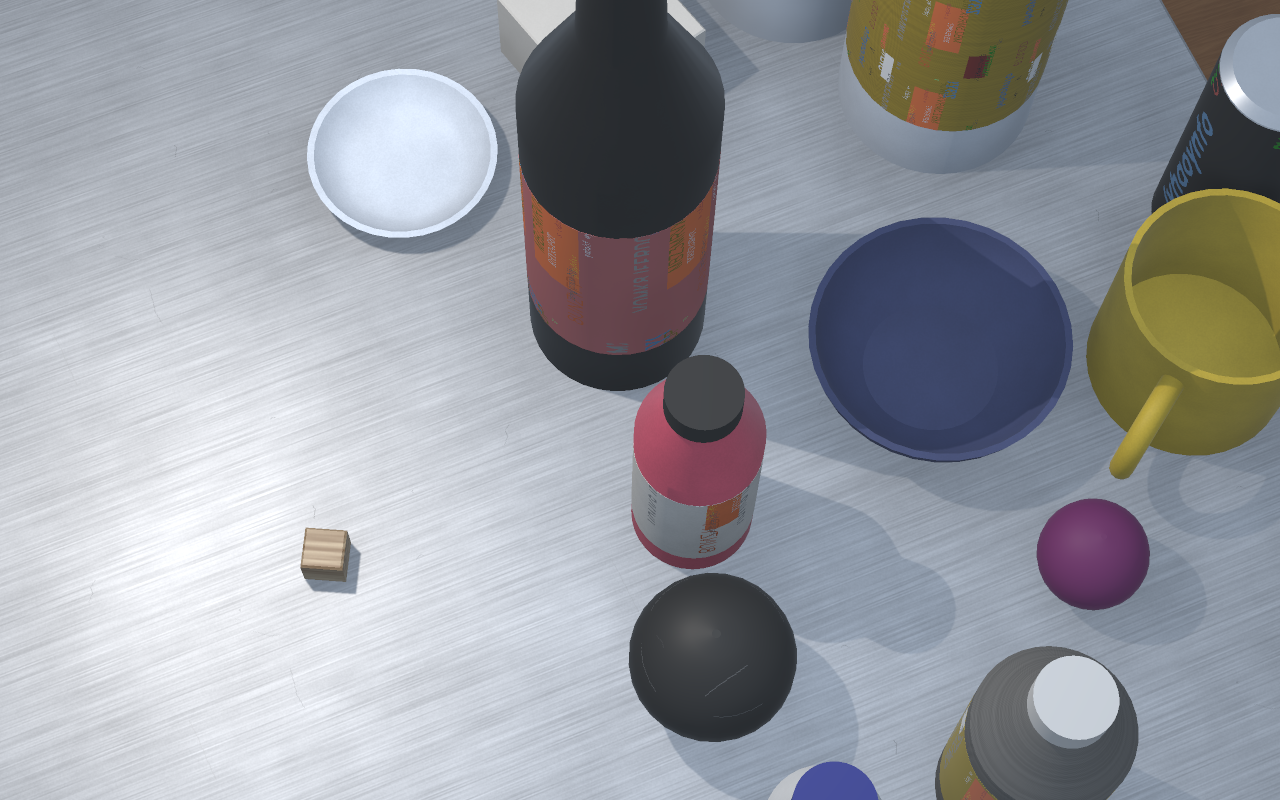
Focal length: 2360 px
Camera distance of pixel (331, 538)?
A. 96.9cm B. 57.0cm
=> A. 96.9cm
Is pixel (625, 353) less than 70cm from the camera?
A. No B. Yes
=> A. No
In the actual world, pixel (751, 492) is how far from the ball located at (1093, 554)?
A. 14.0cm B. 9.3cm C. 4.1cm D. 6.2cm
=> A. 14.0cm
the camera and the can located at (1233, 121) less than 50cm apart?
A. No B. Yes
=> A. No
